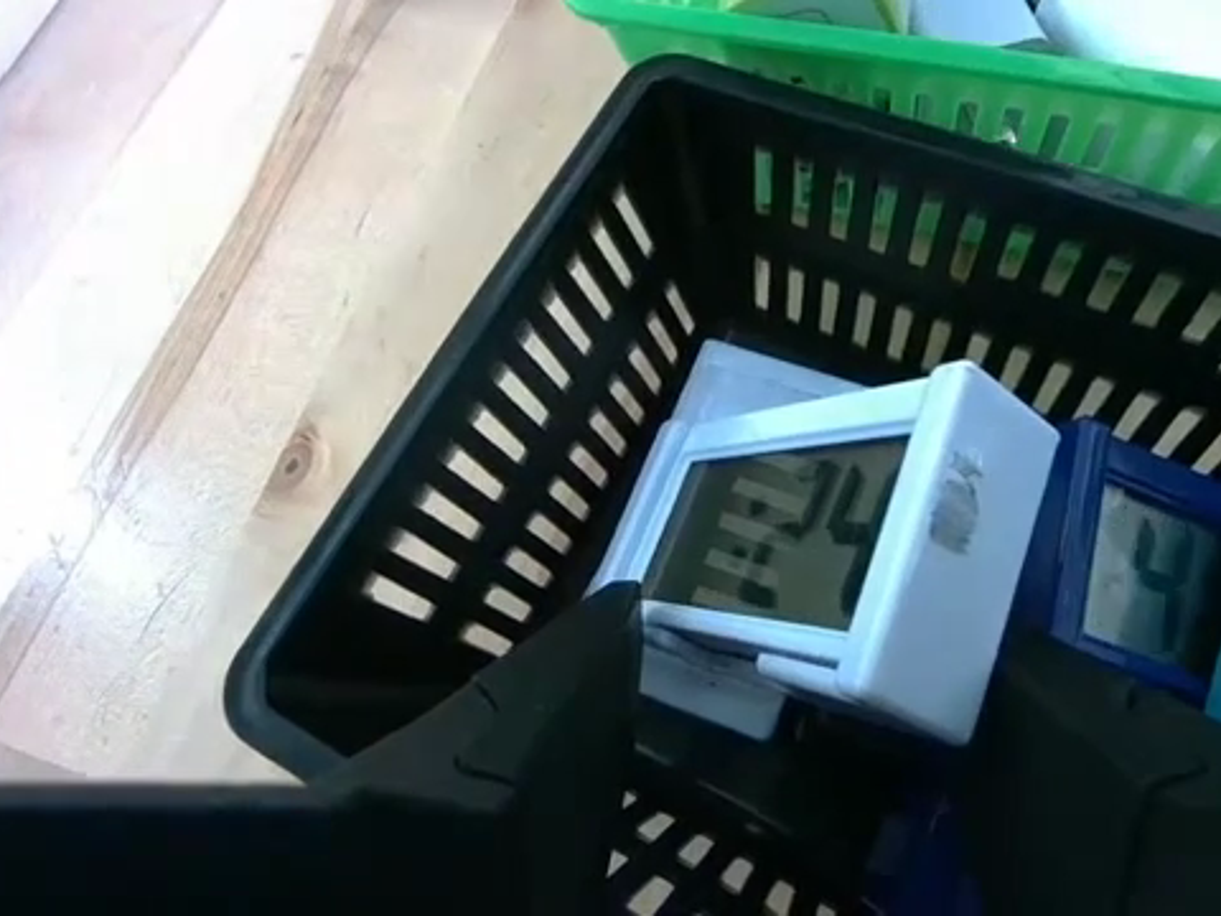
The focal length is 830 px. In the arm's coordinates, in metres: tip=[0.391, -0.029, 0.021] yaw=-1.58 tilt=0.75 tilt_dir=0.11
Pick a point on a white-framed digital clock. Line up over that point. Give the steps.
White-framed digital clock: pixel (825, 538)
Where the gripper would land: (780, 609)
Error right in the image: about 0.005 m
Error up in the image: about 0.004 m
Image right, in the arm's axes = (cos(yaw), sin(yaw)) = (cos(-1.58), sin(-1.58)) = (-0.009, -1.000)
Image up, in the arm's axes = (-sin(yaw), cos(yaw)) = (1.000, -0.009)
Move = error right * image right + error up * image up = 0.005 * (-0.009, -1.000) + 0.004 * (1.000, -0.009) = (0.004, -0.005) m
Target = tip + move = (0.391, -0.029) + (0.004, -0.005) = (0.395, -0.034) m
Distance to move = sqrt(0.004^2 + (-0.005)^2) = 0.006 m
Lined up before the move (within 0.02 m)? 0.006 < 0.02, so yes
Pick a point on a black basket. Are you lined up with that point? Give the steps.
Black basket: pixel (761, 217)
Where the gripper would land: (780, 609)
Error right in the image: about -0.002 m
Error up in the image: about 0.069 m
Image right, in the arm's axes = (cos(yaw), sin(yaw)) = (cos(-1.58), sin(-1.58)) = (-0.009, -1.000)
Image up, in the arm's axes = (-sin(yaw), cos(yaw)) = (1.000, -0.009)
Move = error right * image right + error up * image up = -0.002 * (-0.009, -1.000) + 0.069 * (1.000, -0.009) = (0.069, 0.001) m
Target = tip + move = (0.391, -0.029) + (0.069, 0.001) = (0.460, -0.028) m
Distance to move = sqrt(0.069^2 + 0.001^2) = 0.069 m
Lined up (within 0.02 m)? 0.069 >= 0.02, so no
